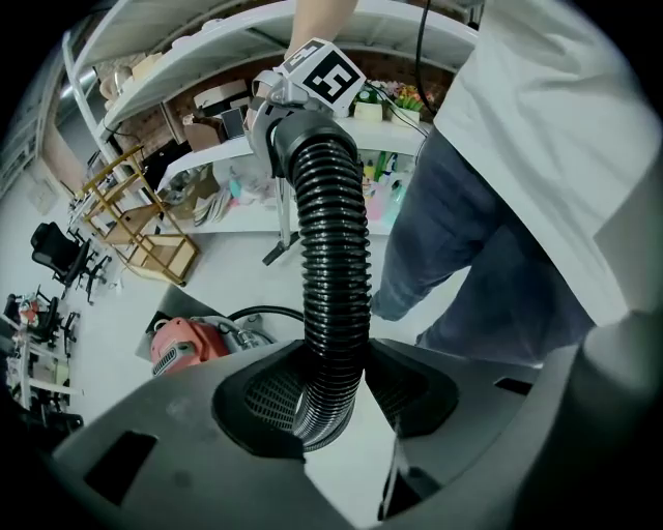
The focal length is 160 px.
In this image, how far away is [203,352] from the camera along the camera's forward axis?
0.857 feet

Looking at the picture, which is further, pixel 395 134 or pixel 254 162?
pixel 254 162

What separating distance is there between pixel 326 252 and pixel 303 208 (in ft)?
0.105

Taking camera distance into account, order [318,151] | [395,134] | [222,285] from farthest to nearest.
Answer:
[222,285] > [395,134] > [318,151]

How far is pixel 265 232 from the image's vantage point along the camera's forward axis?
0.985 m

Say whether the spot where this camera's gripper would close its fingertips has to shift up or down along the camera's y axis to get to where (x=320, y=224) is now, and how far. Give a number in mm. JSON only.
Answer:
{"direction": "up", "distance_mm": 77}

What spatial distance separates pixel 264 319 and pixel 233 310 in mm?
192

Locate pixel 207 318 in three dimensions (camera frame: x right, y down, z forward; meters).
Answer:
(-0.370, 0.156, 0.367)

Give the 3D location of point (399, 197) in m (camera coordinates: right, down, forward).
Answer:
(0.294, -0.313, 0.669)

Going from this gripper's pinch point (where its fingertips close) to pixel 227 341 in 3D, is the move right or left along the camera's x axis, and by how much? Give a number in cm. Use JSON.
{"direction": "left", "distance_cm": 28.5}

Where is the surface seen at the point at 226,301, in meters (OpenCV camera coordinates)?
(-0.595, 0.204, 0.743)

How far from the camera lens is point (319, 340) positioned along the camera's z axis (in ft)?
0.308

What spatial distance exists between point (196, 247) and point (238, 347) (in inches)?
37.46

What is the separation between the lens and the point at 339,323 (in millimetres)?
91

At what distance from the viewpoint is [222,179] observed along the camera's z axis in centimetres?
102.7

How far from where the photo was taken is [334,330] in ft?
0.298

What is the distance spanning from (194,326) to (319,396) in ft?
1.257

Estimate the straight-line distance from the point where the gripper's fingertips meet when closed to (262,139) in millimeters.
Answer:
252

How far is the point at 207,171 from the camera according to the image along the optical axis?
2.633 feet

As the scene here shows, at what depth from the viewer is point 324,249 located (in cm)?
8.8

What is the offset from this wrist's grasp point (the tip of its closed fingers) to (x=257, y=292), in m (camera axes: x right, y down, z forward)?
(-0.424, 0.096, 0.668)

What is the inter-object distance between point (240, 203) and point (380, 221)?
0.843m

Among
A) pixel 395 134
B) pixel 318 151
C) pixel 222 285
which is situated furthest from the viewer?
pixel 222 285

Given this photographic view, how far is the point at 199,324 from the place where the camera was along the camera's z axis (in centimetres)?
30.6

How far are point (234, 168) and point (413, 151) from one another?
1314mm

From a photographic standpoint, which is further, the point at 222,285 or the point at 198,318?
the point at 222,285
